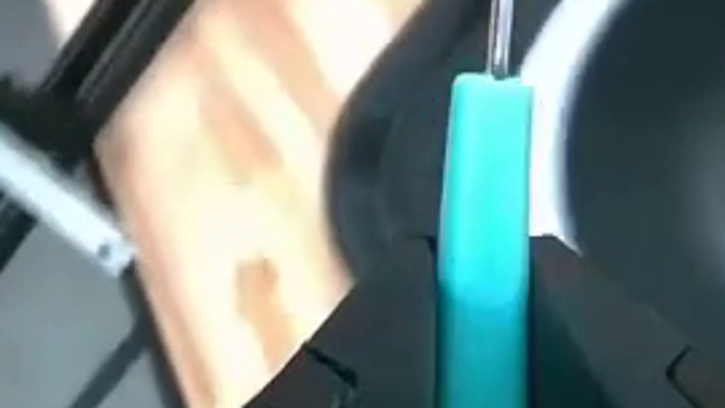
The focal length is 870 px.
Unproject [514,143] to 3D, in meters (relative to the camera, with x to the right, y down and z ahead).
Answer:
(0.017, -0.007, 0.094)

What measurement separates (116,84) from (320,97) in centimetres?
20.0

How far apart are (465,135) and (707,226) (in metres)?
0.223

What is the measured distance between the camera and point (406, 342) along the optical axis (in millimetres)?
77

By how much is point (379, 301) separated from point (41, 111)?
566 millimetres

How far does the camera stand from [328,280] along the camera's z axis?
1.483 feet

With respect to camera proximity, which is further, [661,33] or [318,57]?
[318,57]

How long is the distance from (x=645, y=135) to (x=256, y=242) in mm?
261

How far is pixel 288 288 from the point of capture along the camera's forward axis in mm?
472

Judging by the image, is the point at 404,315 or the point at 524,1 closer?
the point at 404,315

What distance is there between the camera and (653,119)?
0.288 meters

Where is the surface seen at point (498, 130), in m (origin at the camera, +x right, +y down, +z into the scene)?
(0.015, -0.008, 0.094)

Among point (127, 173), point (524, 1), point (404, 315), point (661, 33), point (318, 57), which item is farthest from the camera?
point (127, 173)

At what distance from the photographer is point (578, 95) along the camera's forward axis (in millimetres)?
277

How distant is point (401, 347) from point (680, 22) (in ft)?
0.768

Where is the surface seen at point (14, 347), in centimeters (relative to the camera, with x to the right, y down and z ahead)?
(-90.2, 37.0, 235.3)

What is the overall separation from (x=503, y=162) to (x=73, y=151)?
22.56 inches

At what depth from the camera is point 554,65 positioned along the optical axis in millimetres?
346

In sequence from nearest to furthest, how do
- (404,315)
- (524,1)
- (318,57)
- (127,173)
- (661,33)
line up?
1. (404,315)
2. (661,33)
3. (524,1)
4. (318,57)
5. (127,173)

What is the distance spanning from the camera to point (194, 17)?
0.580 m

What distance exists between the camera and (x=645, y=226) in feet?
0.930

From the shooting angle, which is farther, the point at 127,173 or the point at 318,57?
the point at 127,173

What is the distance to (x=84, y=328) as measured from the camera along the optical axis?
214.9 cm
